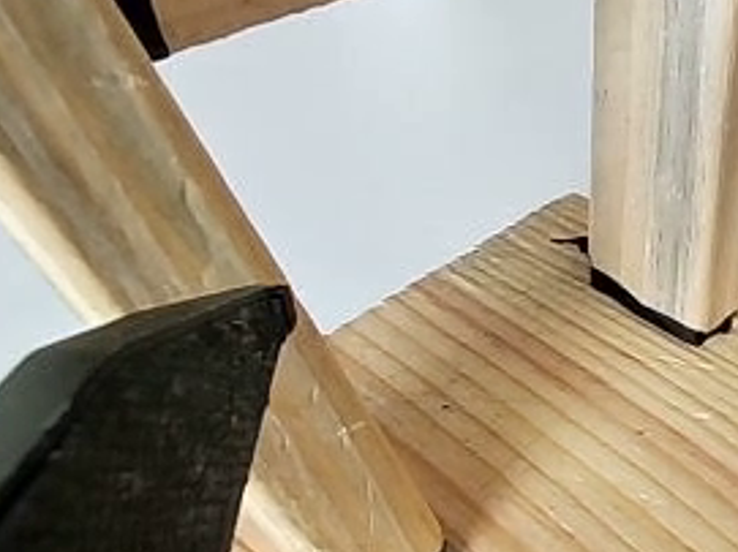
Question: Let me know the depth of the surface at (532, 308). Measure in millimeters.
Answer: ~197 mm

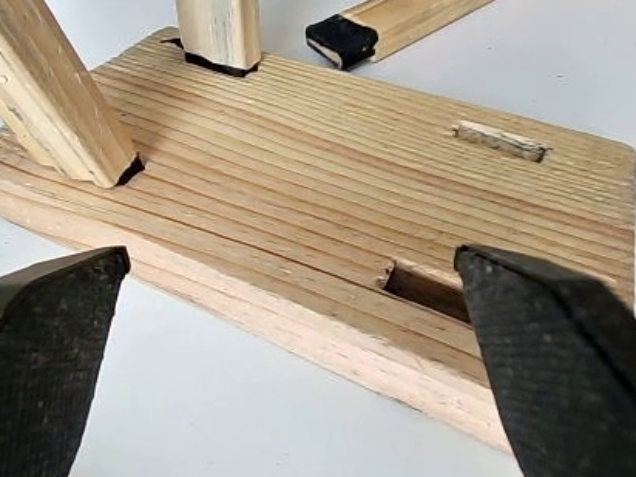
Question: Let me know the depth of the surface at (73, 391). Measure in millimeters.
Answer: ~74 mm

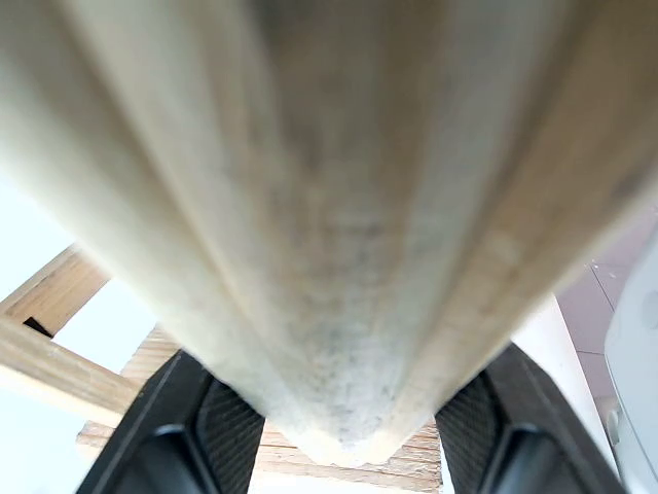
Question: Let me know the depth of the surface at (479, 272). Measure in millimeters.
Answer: ~44 mm

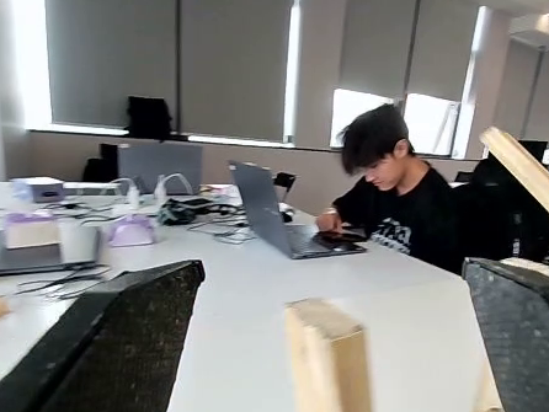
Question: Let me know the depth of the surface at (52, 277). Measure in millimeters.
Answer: ~761 mm

